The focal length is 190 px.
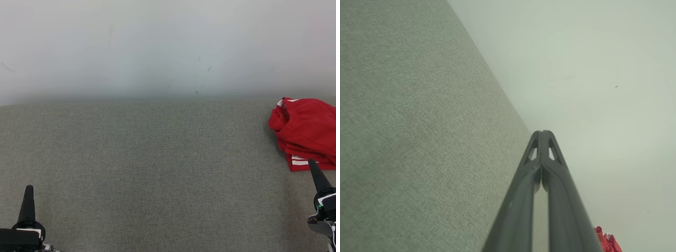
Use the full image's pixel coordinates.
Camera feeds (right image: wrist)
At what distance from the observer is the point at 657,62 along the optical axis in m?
0.417

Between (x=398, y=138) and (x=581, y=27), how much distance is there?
0.456 meters

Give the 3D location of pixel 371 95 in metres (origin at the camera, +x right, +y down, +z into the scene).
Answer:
(-0.108, -0.025, 0.163)

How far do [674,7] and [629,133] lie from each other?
0.349 meters

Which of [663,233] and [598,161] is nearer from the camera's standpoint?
[598,161]

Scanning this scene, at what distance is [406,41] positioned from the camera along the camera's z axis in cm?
21.2

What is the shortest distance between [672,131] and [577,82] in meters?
0.330

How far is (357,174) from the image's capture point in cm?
14.0

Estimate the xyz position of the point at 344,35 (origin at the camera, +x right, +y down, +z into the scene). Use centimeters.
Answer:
(-13.2, -7.4, 16.3)

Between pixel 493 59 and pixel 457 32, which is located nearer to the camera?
pixel 457 32

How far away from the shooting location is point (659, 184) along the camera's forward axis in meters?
0.597

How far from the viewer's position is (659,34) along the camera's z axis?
15.25 inches

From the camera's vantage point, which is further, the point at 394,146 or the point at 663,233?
the point at 663,233

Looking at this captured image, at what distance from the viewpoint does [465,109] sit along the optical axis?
248 mm

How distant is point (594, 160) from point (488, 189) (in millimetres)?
505

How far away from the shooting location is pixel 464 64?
0.290 metres

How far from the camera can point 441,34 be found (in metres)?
0.272
